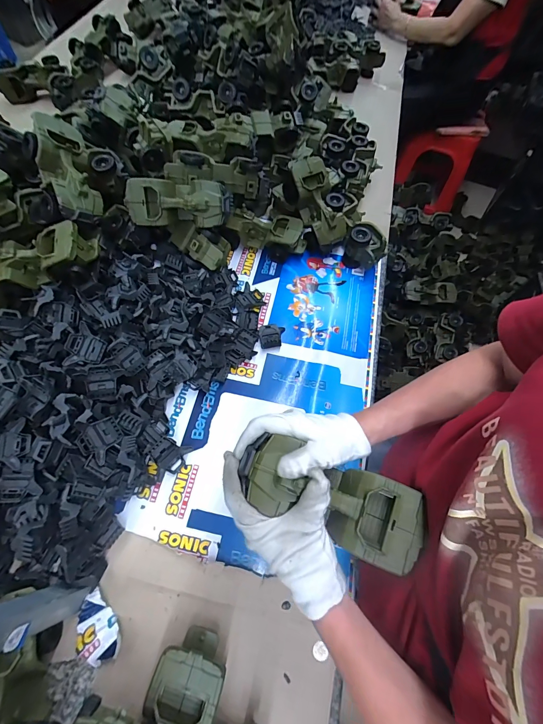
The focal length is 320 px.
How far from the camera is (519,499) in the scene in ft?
0.65

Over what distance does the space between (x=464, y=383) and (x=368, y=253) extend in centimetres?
39.6

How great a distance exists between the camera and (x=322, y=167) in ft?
2.18

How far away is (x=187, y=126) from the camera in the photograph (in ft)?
2.19

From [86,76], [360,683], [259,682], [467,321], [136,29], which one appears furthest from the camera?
[467,321]

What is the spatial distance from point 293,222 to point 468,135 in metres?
1.23

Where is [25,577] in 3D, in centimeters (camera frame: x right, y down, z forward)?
(-32.5, 28.5, 42.7)

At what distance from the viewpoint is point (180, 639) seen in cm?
42.9

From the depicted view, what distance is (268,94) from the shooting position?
2.639ft

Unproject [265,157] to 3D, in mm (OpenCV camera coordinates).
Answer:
(-13, -497, 783)

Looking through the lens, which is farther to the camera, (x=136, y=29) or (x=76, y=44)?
(x=136, y=29)

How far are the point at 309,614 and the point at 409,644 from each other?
9.7cm

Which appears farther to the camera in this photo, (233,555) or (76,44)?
(76,44)

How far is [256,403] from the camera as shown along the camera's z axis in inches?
22.54

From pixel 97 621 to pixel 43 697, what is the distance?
86mm

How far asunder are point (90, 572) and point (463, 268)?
1.75 meters

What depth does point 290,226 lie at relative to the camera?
67.4cm

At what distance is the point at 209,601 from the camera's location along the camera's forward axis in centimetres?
44.6

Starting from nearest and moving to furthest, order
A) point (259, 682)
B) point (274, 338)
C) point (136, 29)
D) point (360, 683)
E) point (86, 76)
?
1. point (360, 683)
2. point (259, 682)
3. point (274, 338)
4. point (86, 76)
5. point (136, 29)

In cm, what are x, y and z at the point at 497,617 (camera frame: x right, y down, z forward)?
(13.4, 15.2, 19.2)

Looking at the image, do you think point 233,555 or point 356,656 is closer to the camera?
point 356,656

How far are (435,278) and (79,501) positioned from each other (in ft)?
3.96

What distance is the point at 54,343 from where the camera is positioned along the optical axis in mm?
499
